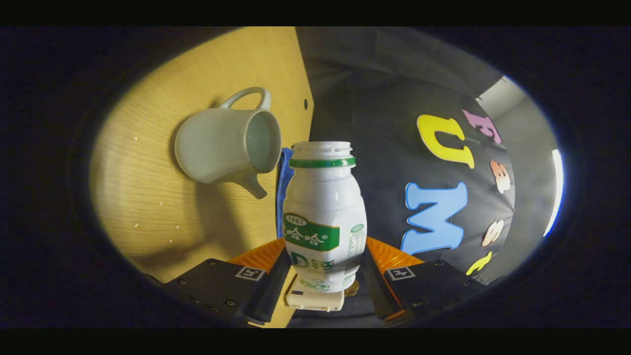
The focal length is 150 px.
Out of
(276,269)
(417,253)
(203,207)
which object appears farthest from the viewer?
(417,253)

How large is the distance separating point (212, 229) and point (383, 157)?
532mm

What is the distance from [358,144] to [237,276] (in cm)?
53.9

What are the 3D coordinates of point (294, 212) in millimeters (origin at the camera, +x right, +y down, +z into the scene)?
(-13, 16, 89)

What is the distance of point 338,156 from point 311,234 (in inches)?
2.18

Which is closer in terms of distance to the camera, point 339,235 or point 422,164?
point 339,235

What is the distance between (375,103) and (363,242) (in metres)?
0.67

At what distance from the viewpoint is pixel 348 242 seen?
0.09 metres

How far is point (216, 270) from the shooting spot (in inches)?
2.38

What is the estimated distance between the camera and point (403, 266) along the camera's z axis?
0.08m

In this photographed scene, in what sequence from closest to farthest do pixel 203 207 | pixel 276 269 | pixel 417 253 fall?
1. pixel 276 269
2. pixel 203 207
3. pixel 417 253

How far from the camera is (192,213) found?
10.1cm

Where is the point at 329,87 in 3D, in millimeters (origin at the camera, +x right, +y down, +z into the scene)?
(60, -521, 509)

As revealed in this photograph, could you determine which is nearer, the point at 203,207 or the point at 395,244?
the point at 203,207

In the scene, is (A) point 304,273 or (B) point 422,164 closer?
(A) point 304,273

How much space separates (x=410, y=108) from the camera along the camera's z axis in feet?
1.55

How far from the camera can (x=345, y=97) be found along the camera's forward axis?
525mm

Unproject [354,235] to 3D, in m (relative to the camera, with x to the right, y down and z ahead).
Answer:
(0.026, 0.035, 0.094)

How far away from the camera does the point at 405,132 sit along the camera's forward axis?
47.7 cm

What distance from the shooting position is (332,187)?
0.09 m

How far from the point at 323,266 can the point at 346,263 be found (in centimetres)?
1.9

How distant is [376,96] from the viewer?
492 millimetres

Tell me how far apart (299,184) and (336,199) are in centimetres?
2.4
